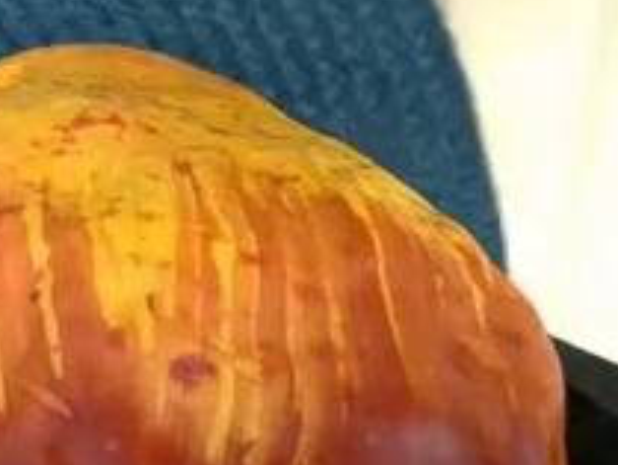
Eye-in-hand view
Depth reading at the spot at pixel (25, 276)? ~2.7 inches
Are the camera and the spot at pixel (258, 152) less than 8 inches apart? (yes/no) yes
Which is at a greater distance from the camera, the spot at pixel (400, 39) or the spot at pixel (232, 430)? the spot at pixel (400, 39)
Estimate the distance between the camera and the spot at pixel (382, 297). ~3.0 inches
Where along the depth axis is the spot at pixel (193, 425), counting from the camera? ~2.6 inches
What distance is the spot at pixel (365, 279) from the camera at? ~3.0 inches
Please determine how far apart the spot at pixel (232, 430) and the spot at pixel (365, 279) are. ~0.7 inches
